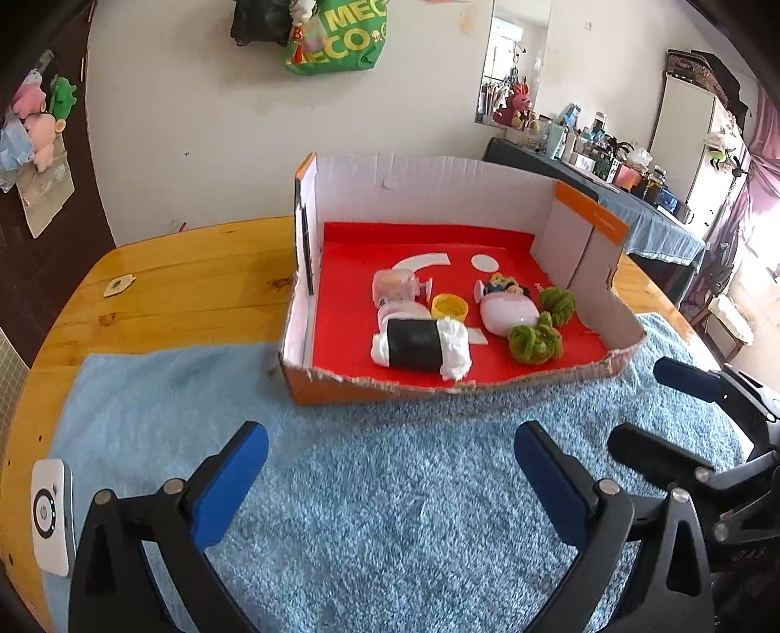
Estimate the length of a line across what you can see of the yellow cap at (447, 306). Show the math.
Real size ≈ 3.1 cm
Endpoints: (431, 304), (468, 310)
Size in the image = √((468 − 431)² + (310 − 304)²) = 37 px
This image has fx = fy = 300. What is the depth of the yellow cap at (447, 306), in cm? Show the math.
Depth = focal length × real size ÷ size in the image = 300 × 3.1 ÷ 37 = 25.1 cm
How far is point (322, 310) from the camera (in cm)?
24.8
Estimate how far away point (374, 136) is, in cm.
107.0
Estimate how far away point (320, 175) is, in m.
0.259
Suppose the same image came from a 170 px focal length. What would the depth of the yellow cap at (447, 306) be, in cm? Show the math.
Depth = focal length × real size ÷ size in the image = 170 × 3.1 ÷ 37 = 14.2 cm
